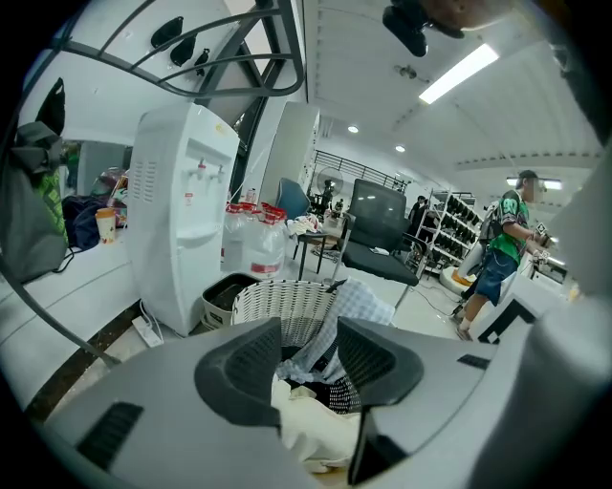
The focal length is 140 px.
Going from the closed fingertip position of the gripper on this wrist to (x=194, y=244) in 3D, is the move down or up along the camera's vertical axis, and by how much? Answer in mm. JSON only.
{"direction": "up", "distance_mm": 61}

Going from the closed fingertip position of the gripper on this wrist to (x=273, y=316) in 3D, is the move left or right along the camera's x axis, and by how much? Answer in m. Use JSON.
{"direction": "left", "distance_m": 0.110}

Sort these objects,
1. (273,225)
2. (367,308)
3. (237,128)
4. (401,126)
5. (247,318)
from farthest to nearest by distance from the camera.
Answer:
(401,126) > (237,128) > (273,225) > (367,308) > (247,318)

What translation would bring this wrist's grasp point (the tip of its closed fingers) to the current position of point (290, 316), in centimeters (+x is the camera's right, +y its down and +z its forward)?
(-6.2, 16.8, 31.5)

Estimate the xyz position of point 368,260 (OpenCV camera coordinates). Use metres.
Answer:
(0.343, 0.079, 0.771)

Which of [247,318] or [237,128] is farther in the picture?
[237,128]

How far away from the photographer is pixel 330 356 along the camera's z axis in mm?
444

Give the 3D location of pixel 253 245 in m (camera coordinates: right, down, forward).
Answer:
(-0.282, -0.002, 0.733)

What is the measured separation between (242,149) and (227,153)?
1261 millimetres

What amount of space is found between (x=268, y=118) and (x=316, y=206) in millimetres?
3532

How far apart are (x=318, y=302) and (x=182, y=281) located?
1.502ft

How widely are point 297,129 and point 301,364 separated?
2.029 m

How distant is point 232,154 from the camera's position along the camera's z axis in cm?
47.2

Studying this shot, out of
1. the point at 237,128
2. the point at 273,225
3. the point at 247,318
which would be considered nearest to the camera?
the point at 247,318

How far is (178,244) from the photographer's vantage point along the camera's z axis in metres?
0.343

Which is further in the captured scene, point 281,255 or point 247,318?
point 281,255

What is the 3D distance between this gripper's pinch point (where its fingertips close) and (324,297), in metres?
0.334

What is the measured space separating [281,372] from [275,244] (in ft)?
1.920

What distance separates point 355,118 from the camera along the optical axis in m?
2.293

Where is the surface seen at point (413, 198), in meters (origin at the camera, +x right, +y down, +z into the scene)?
(4.491, -2.044, 5.147)

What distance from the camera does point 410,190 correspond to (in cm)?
510.8

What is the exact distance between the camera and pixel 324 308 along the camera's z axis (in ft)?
1.421

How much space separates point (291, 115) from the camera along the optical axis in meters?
1.340

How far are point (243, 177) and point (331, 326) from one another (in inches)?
69.84

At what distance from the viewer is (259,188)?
1.566 metres

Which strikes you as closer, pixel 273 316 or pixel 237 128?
pixel 273 316

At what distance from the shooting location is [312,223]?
111.5cm
